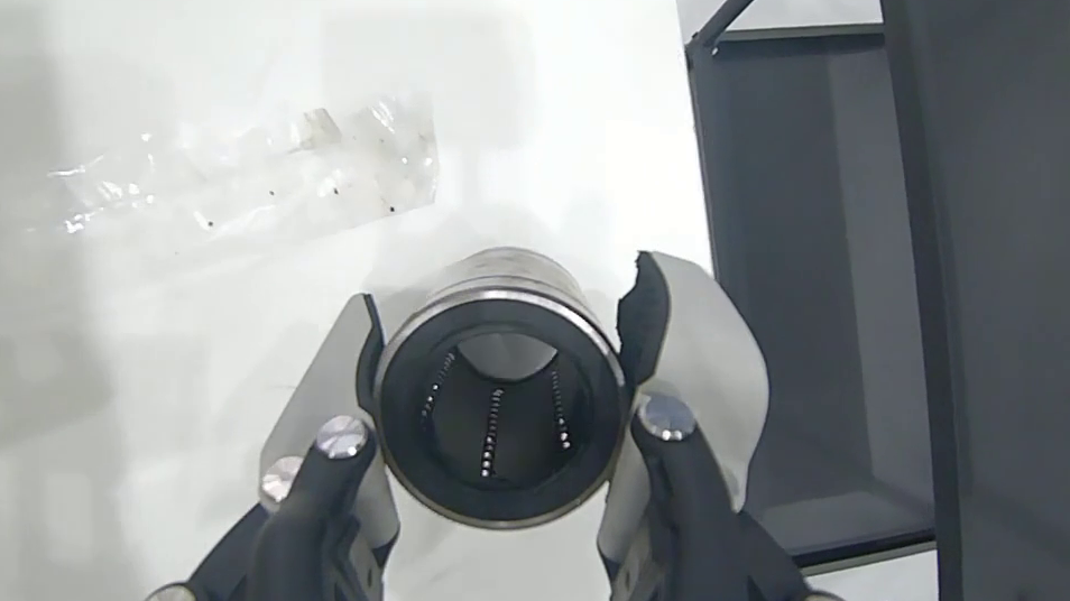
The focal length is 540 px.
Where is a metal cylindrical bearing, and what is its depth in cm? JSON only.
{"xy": [505, 423], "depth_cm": 12.8}
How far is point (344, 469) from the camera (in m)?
0.085
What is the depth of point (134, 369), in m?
0.165
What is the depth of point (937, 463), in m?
0.425
